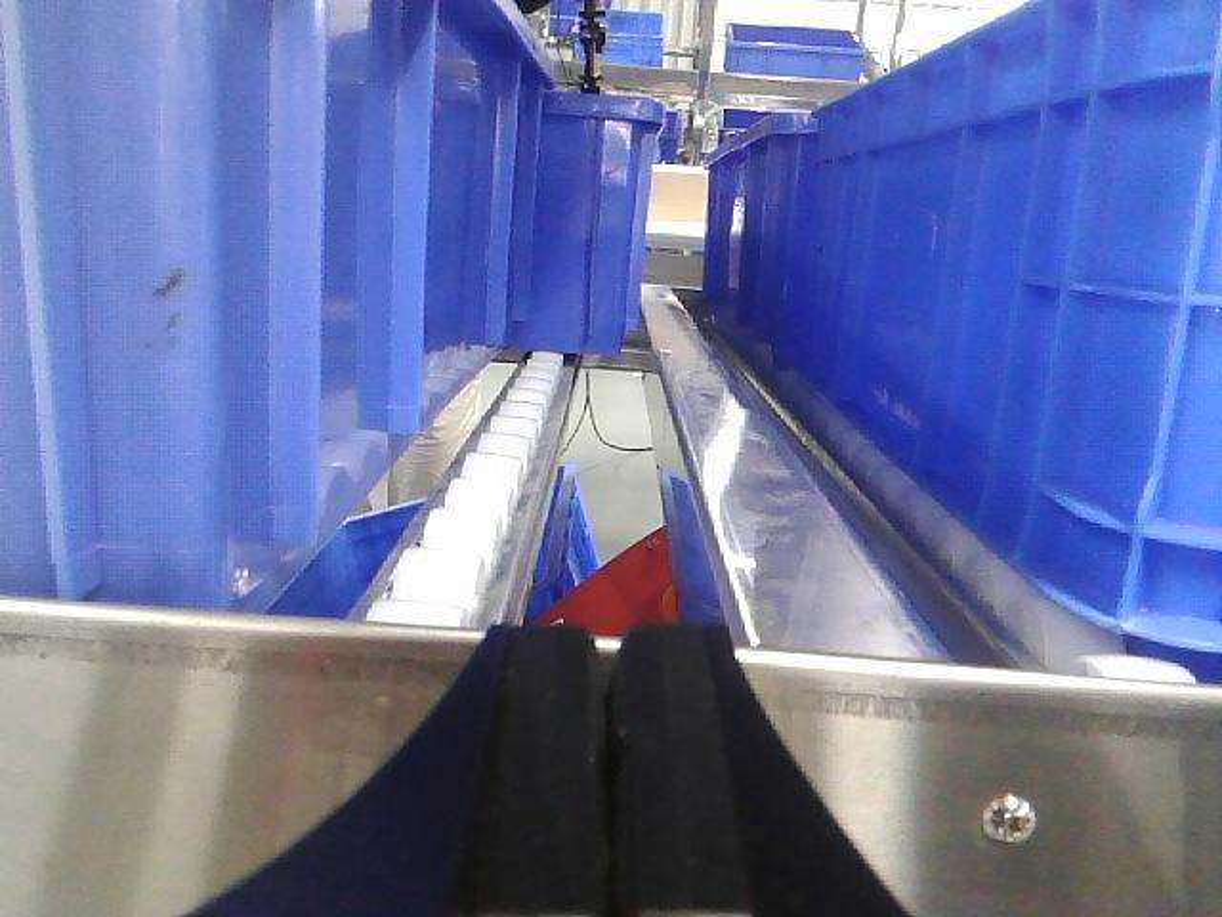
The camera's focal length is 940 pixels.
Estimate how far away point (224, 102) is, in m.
0.20
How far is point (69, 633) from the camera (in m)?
0.18
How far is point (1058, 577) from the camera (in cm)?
26.1
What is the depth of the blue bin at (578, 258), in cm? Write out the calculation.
Real size ≈ 18.1 cm
Edge pixels: (568, 350), (598, 96)
Size in the image = √((598 - 568)² + (350 - 96)²) = 256 px
Depth = focal length × real size / size in the image = 940 × 18.1 / 256 = 66.5 cm
